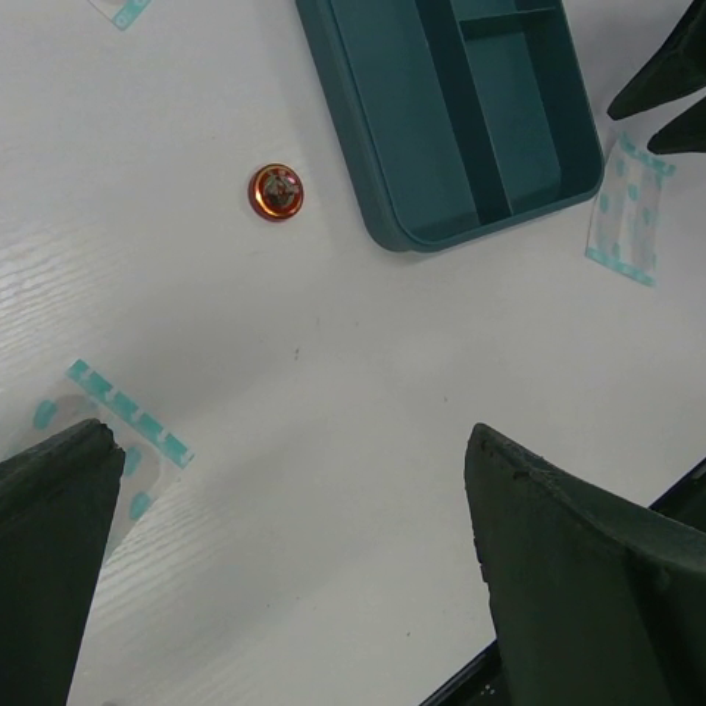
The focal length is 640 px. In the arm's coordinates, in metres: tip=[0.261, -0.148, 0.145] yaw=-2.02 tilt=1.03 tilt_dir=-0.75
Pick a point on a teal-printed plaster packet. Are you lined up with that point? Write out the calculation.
Teal-printed plaster packet: at (640, 172)
Spot straight below the gripper: (159, 417)
Gap right in the picture ~ 0.314 m
Gap up in the picture ~ 0.158 m
Picture right, in the arm's axes = (cos(yaw), sin(yaw)) = (cos(-2.02), sin(-2.02)) = (-0.434, -0.901)
Picture up, in the arm's axes = (-sin(yaw), cos(yaw)) = (0.901, -0.434)
Move = gap right * picture right + gap up * picture up = 0.314 * (-0.434, -0.901) + 0.158 * (0.901, -0.434) = (0.006, -0.351) m
Target = tip + move = (0.261, -0.148) + (0.006, -0.351) = (0.267, -0.499) m
Length of the move = sqrt(0.006**2 + (-0.351)**2) = 0.351 m
Lined up (within 0.02 m)? 0.351 >= 0.02, so no
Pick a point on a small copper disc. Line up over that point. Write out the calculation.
Small copper disc: at (275, 190)
Spot straight below the gripper: (159, 417)
Gap right in the picture ~ 0.050 m
Gap up in the picture ~ 0.104 m
Picture right, in the arm's axes = (cos(yaw), sin(yaw)) = (cos(-2.02), sin(-2.02)) = (-0.434, -0.901)
Picture up, in the arm's axes = (-sin(yaw), cos(yaw)) = (0.901, -0.434)
Move = gap right * picture right + gap up * picture up = 0.050 * (-0.434, -0.901) + 0.104 * (0.901, -0.434) = (0.072, -0.090) m
Target = tip + move = (0.261, -0.148) + (0.072, -0.090) = (0.333, -0.238) m
Length of the move = sqrt(0.072**2 + (-0.090)**2) = 0.115 m
Lined up before moving (within 0.02 m)? 0.115 >= 0.02, so no
